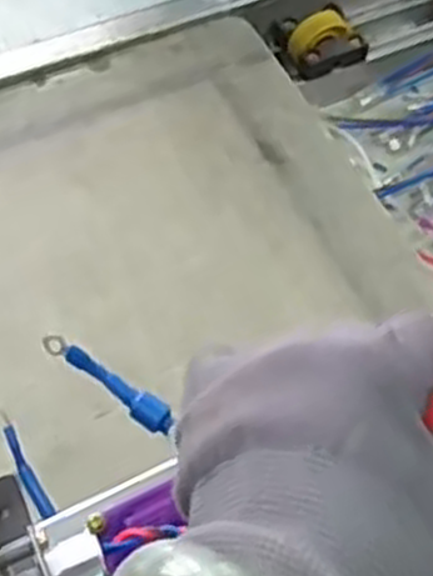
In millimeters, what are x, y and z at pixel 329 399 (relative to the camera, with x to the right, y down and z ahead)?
(32, 31, 273)

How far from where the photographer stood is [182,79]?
2.090 ft

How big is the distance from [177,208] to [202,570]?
36.4 centimetres

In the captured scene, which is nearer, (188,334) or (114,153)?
(188,334)

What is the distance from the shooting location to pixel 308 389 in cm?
27.7

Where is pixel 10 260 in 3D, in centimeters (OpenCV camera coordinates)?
(-11.7, -1.6, 55.4)

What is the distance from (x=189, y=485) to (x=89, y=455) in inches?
8.54

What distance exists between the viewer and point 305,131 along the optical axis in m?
0.619

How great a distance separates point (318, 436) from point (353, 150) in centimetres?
45.8

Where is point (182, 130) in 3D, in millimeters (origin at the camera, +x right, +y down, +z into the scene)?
(-22, -101, 615)

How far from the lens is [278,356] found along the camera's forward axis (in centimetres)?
28.6

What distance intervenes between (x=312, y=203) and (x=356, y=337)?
1.032 feet

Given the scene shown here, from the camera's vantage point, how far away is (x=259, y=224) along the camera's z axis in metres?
0.581

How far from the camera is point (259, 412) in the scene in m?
0.277

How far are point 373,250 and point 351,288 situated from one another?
29 mm

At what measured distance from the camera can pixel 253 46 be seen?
652mm

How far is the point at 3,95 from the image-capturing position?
62.3 cm

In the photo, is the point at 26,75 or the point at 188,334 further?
the point at 26,75

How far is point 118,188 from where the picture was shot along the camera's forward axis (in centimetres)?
58.6

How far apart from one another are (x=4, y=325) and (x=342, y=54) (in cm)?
32.3
